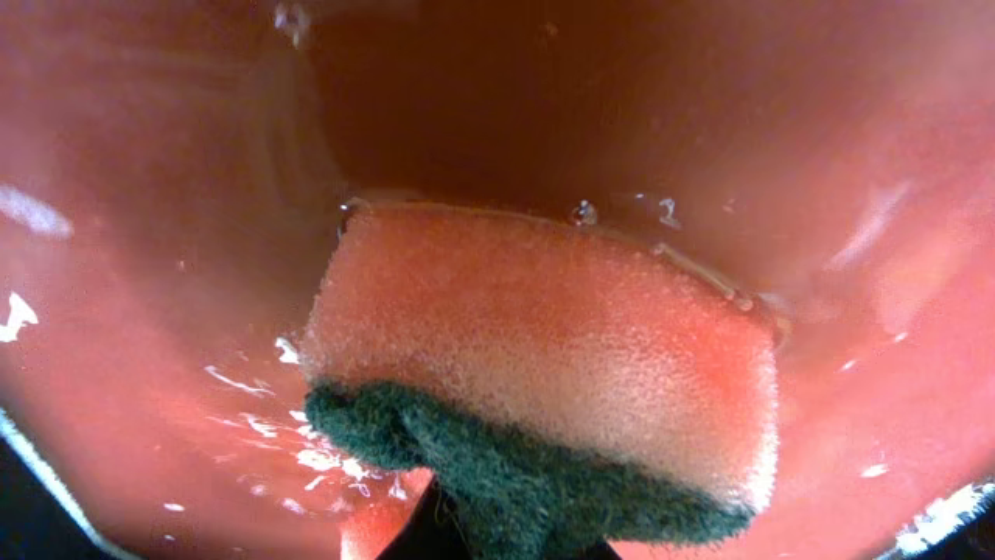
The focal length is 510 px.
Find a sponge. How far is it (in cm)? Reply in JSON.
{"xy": [530, 363], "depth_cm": 5.6}
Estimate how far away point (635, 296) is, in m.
0.060
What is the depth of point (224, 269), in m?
0.070
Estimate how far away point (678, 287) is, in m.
0.064
